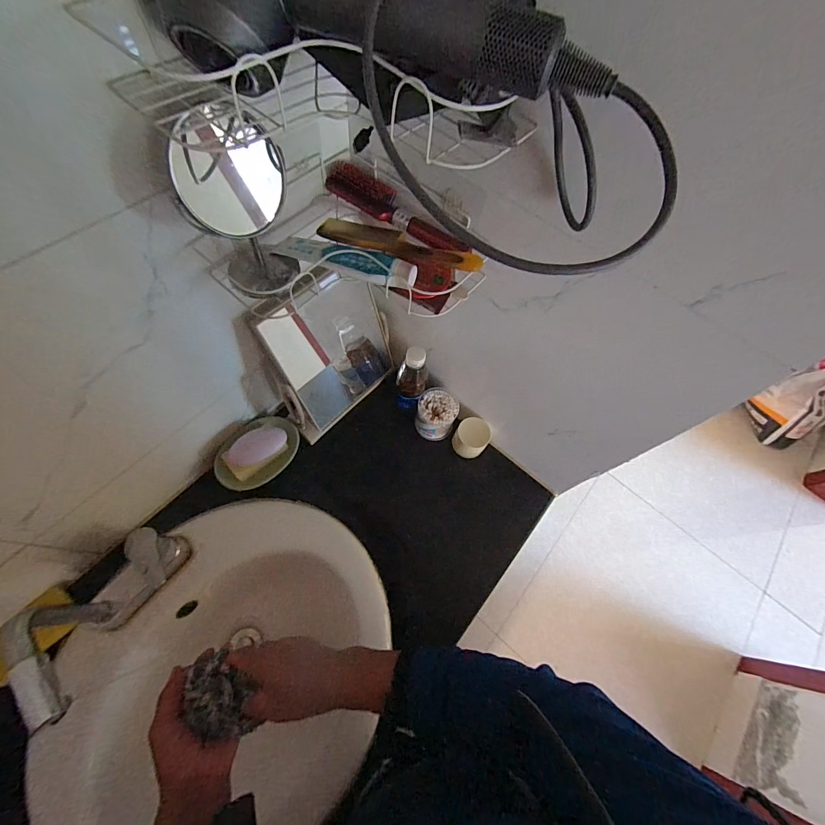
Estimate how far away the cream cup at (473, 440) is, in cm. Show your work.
Edges: (471, 416), (471, 459)
Real span parallel to the image plane: about 8.1 cm
Span in the image = 459 - 416 = 43 px
Focal length: about 370 px
Distance = focal length * real span / span in the image = 370 * 8.1 / 43 = 69.7 cm
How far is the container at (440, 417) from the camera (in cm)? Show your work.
Edges: (437, 387), (437, 441)
Real span parallel to the image plane: about 10.3 cm
Span in the image = 441 - 387 = 54 px
Distance = focal length * real span / span in the image = 370 * 10.3 / 54 = 70.6 cm
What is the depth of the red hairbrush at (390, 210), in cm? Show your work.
Edges: (328, 167), (466, 252)
Real span parallel to the image plane: about 19.1 cm
Span in the image = sqrt((466 - 328)^2 + (252 - 167)^2) = 162 px
Distance = focal length * real span / span in the image = 370 * 19.1 / 162 = 43.6 cm
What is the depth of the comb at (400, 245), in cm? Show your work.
Edges: (322, 224), (481, 269)
Real span parallel to the image plane: about 19.2 cm
Span in the image = sqrt((481 - 322)^2 + (269 - 224)^2) = 165 px
Distance = focal length * real span / span in the image = 370 * 19.2 / 165 = 43.1 cm
